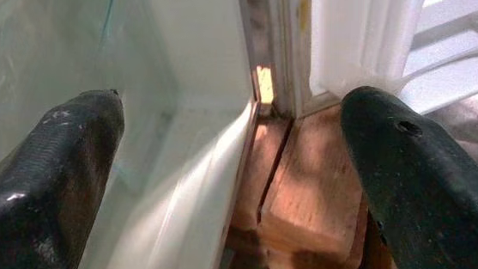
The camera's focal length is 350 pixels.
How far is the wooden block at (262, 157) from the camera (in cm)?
41.6
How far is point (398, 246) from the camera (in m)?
0.075
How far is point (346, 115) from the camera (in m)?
0.100
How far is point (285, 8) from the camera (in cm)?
28.8
